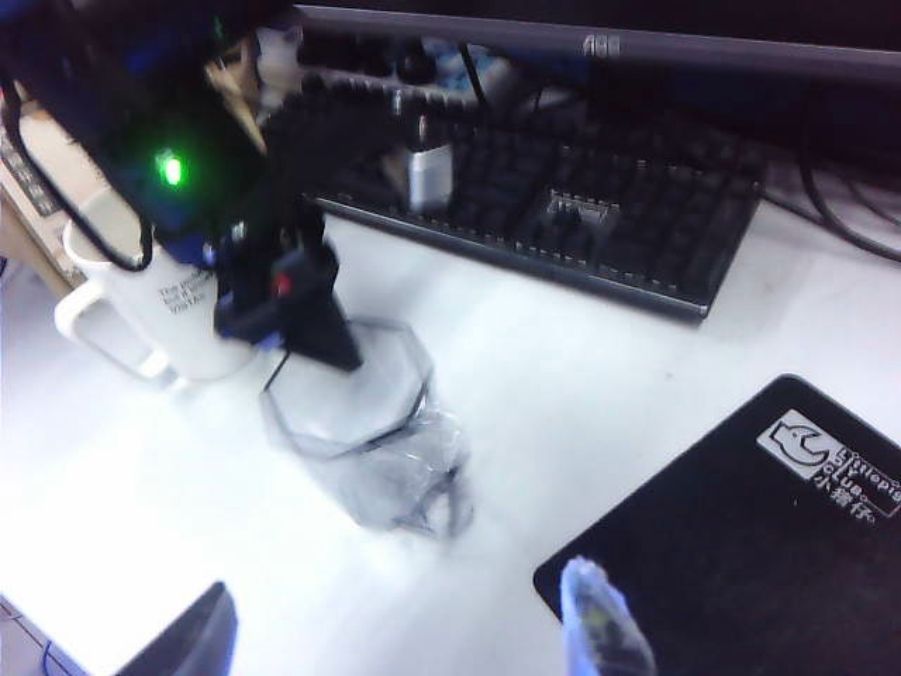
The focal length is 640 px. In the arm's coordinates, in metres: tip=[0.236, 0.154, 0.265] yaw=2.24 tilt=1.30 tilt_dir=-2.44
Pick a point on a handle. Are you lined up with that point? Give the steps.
Handle: at (76, 303)
Where the gripper would land if it went straight down: below the picture
Offset right in the picture ≈ -0.234 m
Offset up in the picture ≈ 0.226 m
Picture right, in the arm's axes = (cos(yaw), sin(yaw)) = (cos(2.24), sin(2.24)) = (-0.620, 0.784)
Picture up, in the arm's axes = (-sin(yaw), cos(yaw)) = (-0.784, -0.620)
Move = offset right · picture right + offset up · picture up = -0.234 · (-0.620, 0.784) + 0.226 · (-0.784, -0.620) = (-0.032, -0.324) m
Target = tip + move = (0.236, 0.154) + (-0.032, -0.324) = (0.204, -0.170) m
Distance to move = √((-0.032)² + (-0.324)²) = 0.326 m
Lined up (within 0.02 m)? 0.326 ≥ 0.02, so no
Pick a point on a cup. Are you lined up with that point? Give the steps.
Cup: at (166, 299)
Where the gripper would land if it went straight down: below the picture
Offset right in the picture ≈ -0.188 m
Offset up in the picture ≈ 0.236 m
Picture right, in the arm's axes = (cos(yaw), sin(yaw)) = (cos(2.24), sin(2.24)) = (-0.620, 0.784)
Picture up, in the arm's axes = (-sin(yaw), cos(yaw)) = (-0.784, -0.620)
Move = offset right · picture right + offset up · picture up = -0.188 · (-0.620, 0.784) + 0.236 · (-0.784, -0.620) = (-0.068, -0.294) m
Target = tip + move = (0.236, 0.154) + (-0.068, -0.294) = (0.168, -0.140) m
Distance to move = √((-0.068)² + (-0.294)²) = 0.302 m
Lined up (within 0.02 m)? 0.302 ≥ 0.02, so no
